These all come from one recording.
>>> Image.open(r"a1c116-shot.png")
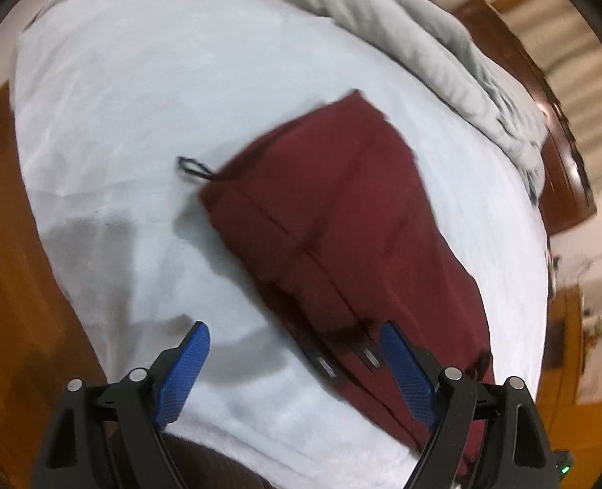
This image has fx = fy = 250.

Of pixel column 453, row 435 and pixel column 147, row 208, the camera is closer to pixel column 453, row 435.
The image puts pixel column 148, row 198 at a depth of 0.127m.
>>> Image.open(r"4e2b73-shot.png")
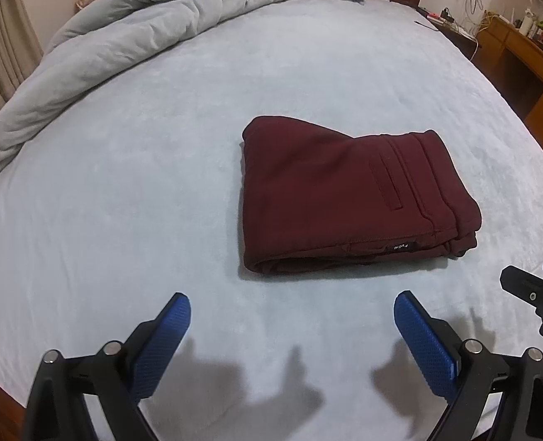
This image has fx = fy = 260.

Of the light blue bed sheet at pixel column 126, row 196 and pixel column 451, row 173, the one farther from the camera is the light blue bed sheet at pixel column 126, row 196.
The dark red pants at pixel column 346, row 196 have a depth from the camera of 0.268m.
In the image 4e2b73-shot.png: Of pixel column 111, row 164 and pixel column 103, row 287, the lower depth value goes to pixel column 103, row 287.
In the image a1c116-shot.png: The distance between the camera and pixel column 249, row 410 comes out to 0.122m.
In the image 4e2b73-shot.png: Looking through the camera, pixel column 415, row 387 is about 0.201m away.
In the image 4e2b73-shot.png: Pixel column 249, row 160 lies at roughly 0.322m from the camera.
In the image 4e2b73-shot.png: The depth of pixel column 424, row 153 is 0.286m.
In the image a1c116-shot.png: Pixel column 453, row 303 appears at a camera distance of 0.201m.
